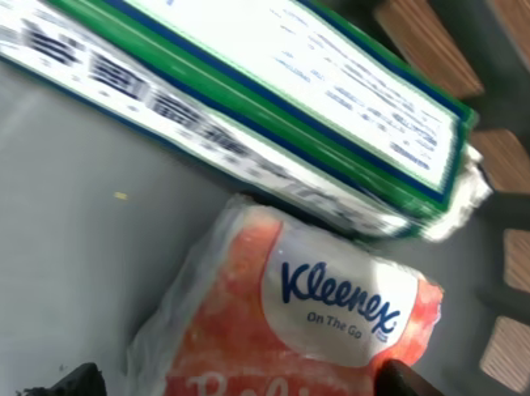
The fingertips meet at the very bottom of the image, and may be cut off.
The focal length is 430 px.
Shift needed to aim at the green-and-white box at (216, 106), excluding any forward motion (centimeters)? Digits only. Count right and up as positive. Answer: -0.4, 6.1
